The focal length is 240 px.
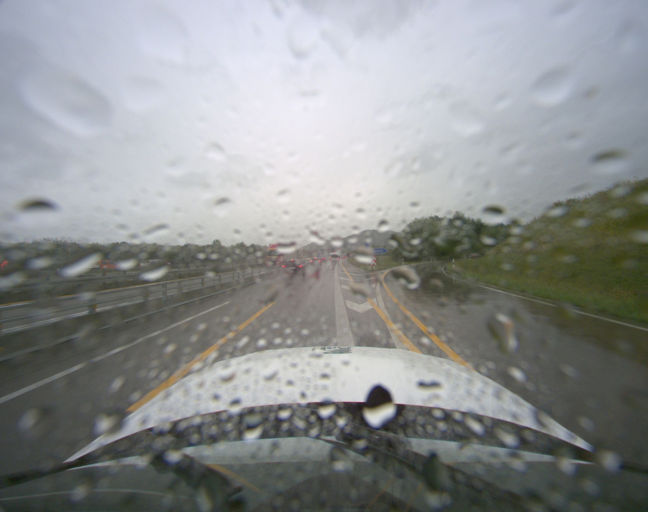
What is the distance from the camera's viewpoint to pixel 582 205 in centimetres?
2061

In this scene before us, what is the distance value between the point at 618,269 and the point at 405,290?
1803 cm

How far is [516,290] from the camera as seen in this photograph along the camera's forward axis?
10214 millimetres

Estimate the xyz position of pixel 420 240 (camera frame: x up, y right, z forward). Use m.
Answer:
(3.68, 23.69, 62.68)

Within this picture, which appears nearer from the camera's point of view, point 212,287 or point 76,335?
point 76,335

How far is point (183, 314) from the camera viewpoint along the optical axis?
324 inches

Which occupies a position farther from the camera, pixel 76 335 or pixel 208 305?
pixel 208 305

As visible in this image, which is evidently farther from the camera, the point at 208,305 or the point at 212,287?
the point at 212,287

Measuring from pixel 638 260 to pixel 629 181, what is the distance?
46.5ft

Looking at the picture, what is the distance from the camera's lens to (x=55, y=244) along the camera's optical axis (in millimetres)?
41871

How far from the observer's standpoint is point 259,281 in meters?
15.7

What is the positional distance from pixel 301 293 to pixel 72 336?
43.9ft

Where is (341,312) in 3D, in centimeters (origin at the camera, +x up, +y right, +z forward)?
(-154, 36, 658)

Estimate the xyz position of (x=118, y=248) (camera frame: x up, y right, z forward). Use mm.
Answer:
(1210, -41670, 48206)

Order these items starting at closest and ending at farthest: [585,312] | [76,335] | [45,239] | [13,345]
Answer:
[13,345], [76,335], [585,312], [45,239]

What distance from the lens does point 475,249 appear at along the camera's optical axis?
74.9 meters

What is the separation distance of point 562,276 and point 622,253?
2184 millimetres

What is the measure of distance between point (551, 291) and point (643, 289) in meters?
2.92

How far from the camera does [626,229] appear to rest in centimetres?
1202

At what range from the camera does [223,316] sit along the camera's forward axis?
989 cm

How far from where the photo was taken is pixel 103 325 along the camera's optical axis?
5.39m

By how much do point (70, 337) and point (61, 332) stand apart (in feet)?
0.72

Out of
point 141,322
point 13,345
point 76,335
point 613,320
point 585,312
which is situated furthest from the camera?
point 585,312
